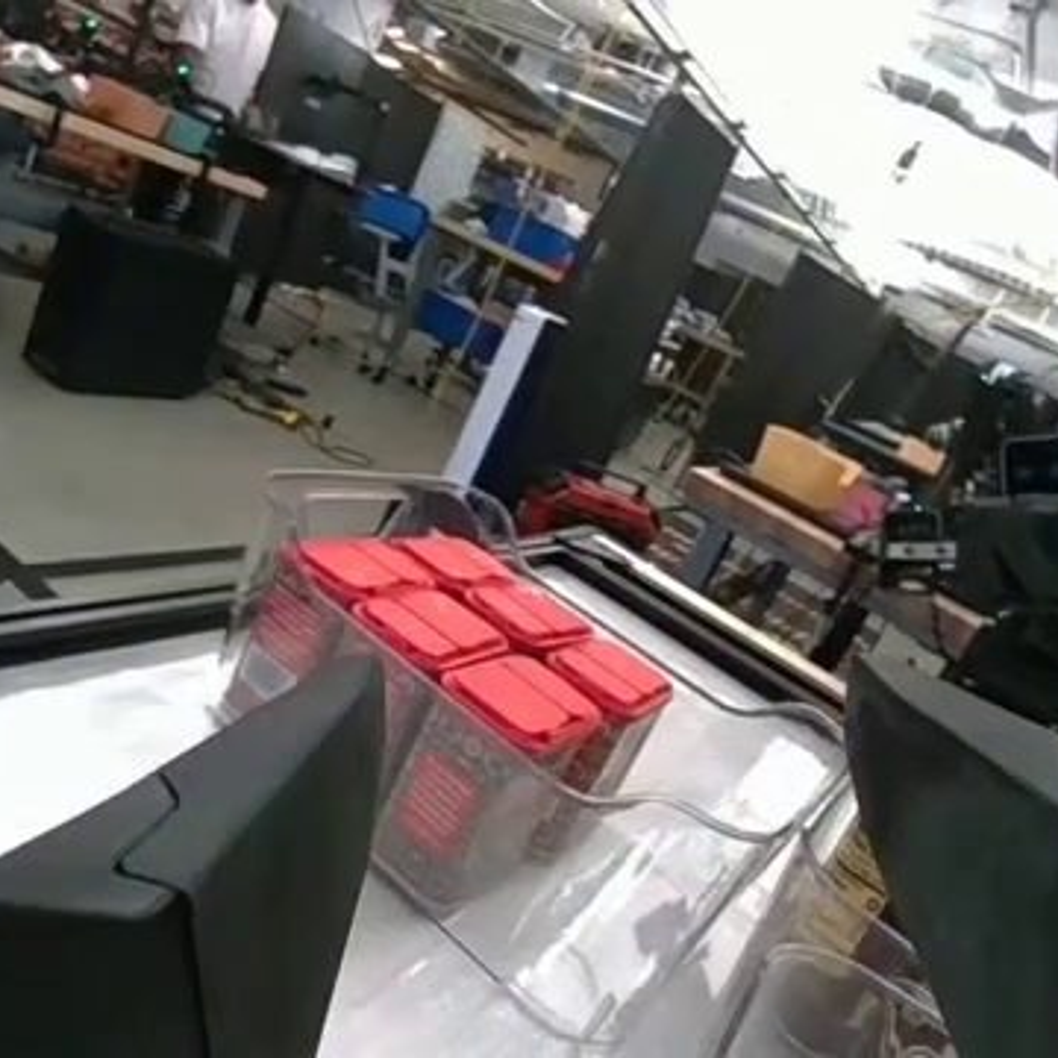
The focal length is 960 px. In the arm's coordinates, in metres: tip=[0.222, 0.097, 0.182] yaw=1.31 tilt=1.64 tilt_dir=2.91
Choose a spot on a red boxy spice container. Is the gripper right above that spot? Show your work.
Red boxy spice container: at (509, 724)
Going straight down, the gripper lands: below the picture
Offset right in the picture: about 0.025 m
Offset up in the picture: about 0.213 m
Picture right, in the arm's axes = (cos(yaw), sin(yaw)) = (cos(1.31), sin(1.31)) = (0.258, 0.966)
Picture up, in the arm's axes = (-sin(yaw), cos(yaw)) = (-0.966, 0.258)
Move = offset right * picture right + offset up * picture up = 0.025 * (0.258, 0.966) + 0.213 * (-0.966, 0.258) = (-0.199, 0.079) m
New position = tip + move = (0.222, 0.097) + (-0.199, 0.079) = (0.023, 0.176) m
Distance to move = sqrt((-0.199)^2 + 0.079^2) = 0.214 m
Lined up (within 0.02 m)? 0.214 >= 0.02, so no
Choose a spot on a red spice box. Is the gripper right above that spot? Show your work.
Red spice box: at (527, 615)
Going straight down, the gripper lands: below the picture
Offset right in the picture: about 0.029 m
Offset up in the picture: about 0.321 m
Picture right, in the arm's axes = (cos(yaw), sin(yaw)) = (cos(1.31), sin(1.31)) = (0.258, 0.966)
Picture up, in the arm's axes = (-sin(yaw), cos(yaw)) = (-0.966, 0.258)
Move = offset right * picture right + offset up * picture up = 0.029 * (0.258, 0.966) + 0.321 * (-0.966, 0.258) = (-0.303, 0.111) m
New position = tip + move = (0.222, 0.097) + (-0.303, 0.111) = (-0.081, 0.208) m
Distance to move = sqrt((-0.303)^2 + 0.111^2) = 0.323 m
Lined up (within 0.02 m)? 0.323 >= 0.02, so no
